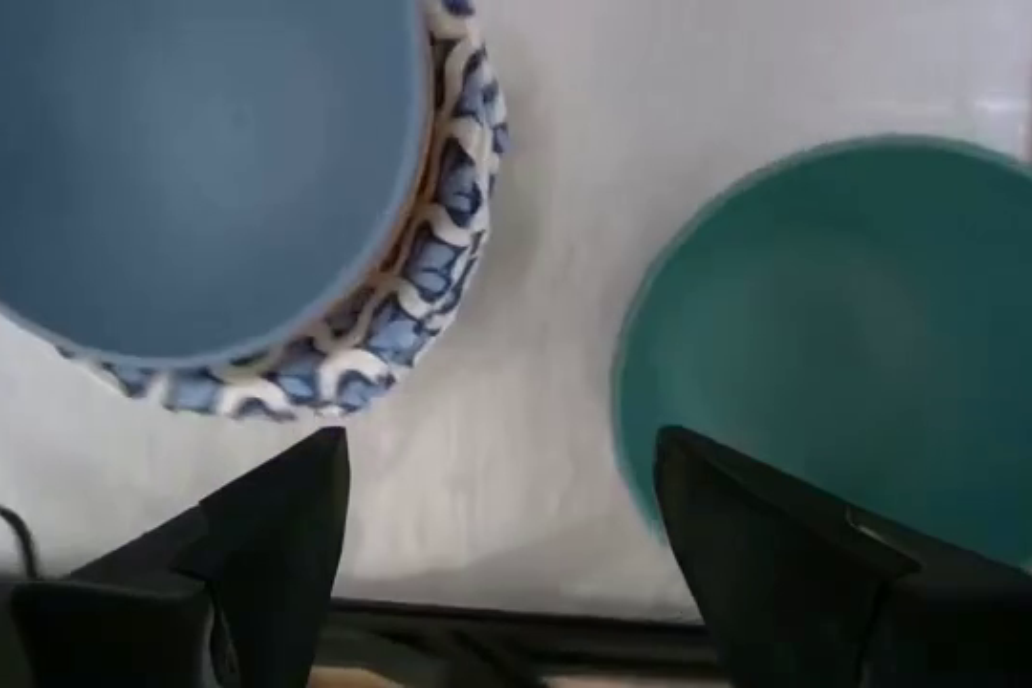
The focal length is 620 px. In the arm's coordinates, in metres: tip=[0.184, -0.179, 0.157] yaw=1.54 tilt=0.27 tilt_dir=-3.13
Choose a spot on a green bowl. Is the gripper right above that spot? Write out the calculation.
Green bowl: pixel (834, 337)
Spot straight below the gripper: (478, 380)
Gap right in the image ≈ 0.116 m
Gap up in the image ≈ 0.017 m
Image right, in the arm's axes = (cos(yaw), sin(yaw)) = (cos(1.54), sin(1.54)) = (0.031, 1.000)
Image up, in the arm's axes = (-sin(yaw), cos(yaw)) = (-1.000, 0.031)
Move = gap right * image right + gap up * image up = 0.116 * (0.031, 1.000) + 0.017 * (-1.000, 0.031) = (-0.013, 0.117) m
New position = tip + move = (0.184, -0.179) + (-0.013, 0.117) = (0.171, -0.062) m
Length of the move = sqrt((-0.013)^2 + 0.117^2) = 0.118 m
Lined up (within 0.02 m)? 0.118 >= 0.02, so no
